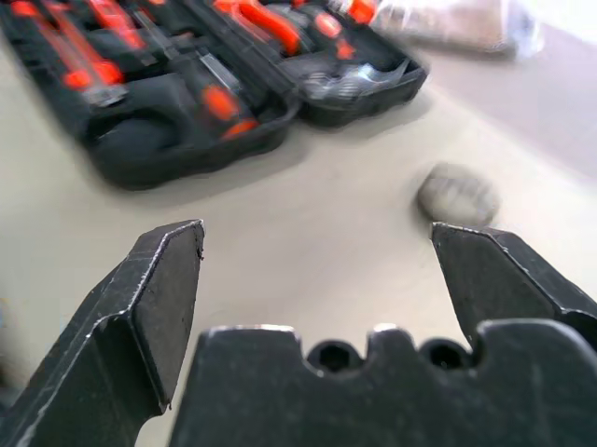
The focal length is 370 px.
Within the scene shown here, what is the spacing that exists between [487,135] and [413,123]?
0.195ft

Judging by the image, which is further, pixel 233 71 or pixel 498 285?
pixel 233 71

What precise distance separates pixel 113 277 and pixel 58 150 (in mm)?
192

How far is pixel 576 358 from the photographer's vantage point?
0.049m

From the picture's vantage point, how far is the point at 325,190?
0.228 metres

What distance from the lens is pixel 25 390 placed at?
51mm

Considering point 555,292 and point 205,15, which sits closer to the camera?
point 555,292

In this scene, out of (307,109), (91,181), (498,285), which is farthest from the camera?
(307,109)

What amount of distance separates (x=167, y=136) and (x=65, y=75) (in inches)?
3.33

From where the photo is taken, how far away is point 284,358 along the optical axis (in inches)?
2.00

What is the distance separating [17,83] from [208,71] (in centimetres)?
13.0

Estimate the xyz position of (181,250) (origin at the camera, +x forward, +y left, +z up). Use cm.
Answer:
(8.5, 2.6, -0.6)

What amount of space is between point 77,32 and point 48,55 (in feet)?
0.117

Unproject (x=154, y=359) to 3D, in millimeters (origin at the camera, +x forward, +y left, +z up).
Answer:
(63, 24, -24)

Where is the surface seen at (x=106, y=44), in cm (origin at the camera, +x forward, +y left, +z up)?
(26.8, 13.7, 13.2)

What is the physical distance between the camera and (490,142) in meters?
0.283

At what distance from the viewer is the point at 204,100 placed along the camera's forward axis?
245 millimetres

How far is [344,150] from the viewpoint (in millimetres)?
255

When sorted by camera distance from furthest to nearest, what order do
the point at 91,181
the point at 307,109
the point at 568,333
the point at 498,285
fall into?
the point at 307,109, the point at 91,181, the point at 498,285, the point at 568,333

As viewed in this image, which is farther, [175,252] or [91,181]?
[91,181]

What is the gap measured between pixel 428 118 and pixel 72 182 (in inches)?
10.11

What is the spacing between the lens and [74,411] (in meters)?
0.052

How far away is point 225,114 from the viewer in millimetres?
238
